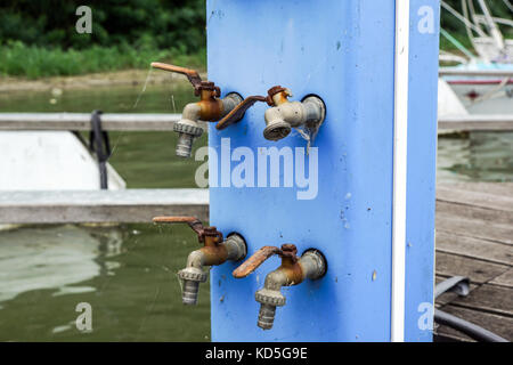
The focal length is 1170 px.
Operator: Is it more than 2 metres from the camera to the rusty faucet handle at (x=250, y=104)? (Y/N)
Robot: N
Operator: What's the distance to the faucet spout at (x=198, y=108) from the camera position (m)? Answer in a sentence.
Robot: The faucet spout at (x=198, y=108) lies at roughly 1.37 metres from the camera.
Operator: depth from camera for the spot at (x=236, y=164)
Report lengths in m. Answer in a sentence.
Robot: The spot at (x=236, y=164) has a depth from the camera of 1.40 metres.
